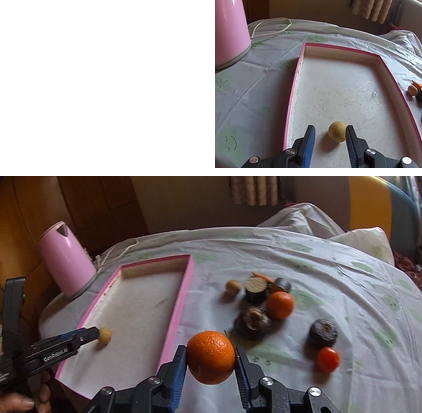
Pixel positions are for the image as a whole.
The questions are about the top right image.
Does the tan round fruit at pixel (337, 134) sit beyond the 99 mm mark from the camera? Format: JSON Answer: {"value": true}
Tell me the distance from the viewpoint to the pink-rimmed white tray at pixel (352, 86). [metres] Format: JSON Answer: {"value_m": 0.222}
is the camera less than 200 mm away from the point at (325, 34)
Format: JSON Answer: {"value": false}
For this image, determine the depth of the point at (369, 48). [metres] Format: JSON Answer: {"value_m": 0.355}
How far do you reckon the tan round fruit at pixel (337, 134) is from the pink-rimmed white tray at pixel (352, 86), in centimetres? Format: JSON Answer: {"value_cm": 11.3}
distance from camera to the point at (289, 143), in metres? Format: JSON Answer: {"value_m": 0.134}
